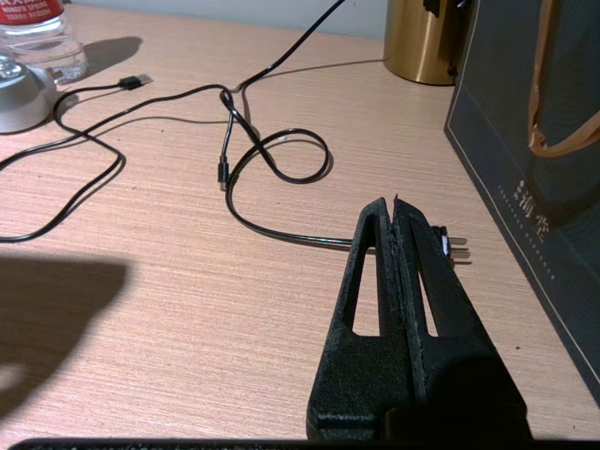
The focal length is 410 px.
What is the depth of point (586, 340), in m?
0.23
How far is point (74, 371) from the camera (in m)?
0.23
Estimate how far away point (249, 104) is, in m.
0.43
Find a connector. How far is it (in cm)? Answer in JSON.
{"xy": [131, 83], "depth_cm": 42.5}
